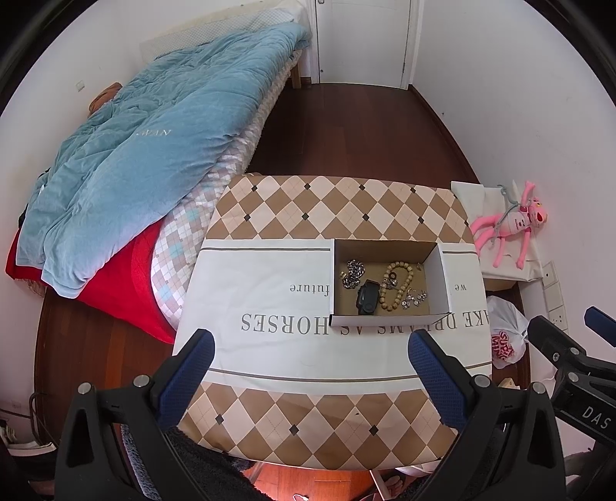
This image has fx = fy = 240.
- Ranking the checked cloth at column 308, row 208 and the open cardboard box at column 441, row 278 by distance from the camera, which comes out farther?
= checked cloth
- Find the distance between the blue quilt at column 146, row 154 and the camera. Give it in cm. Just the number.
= 36.6
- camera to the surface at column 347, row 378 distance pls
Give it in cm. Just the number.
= 32.5
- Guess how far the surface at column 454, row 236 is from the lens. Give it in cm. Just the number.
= 42.9
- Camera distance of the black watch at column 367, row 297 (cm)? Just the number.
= 32.9
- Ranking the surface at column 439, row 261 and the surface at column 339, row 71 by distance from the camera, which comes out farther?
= surface at column 339, row 71
